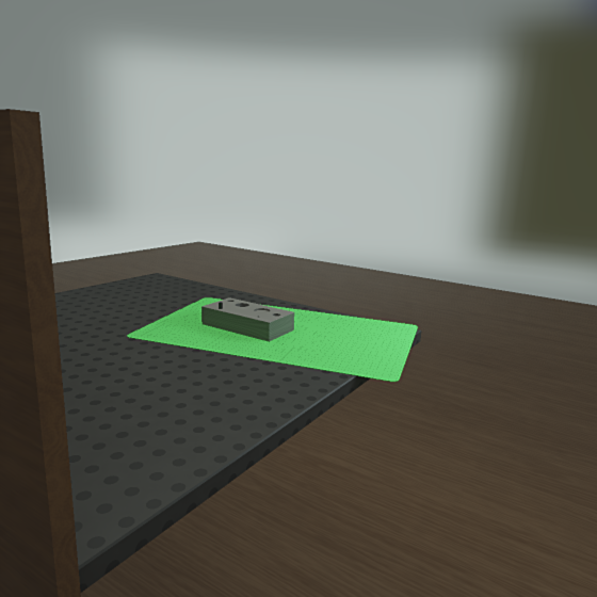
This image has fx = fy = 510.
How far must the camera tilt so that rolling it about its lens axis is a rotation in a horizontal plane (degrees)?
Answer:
75°
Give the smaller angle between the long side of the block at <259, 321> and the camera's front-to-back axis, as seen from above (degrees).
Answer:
59°
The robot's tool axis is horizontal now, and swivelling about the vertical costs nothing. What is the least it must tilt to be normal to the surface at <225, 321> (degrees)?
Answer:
0°
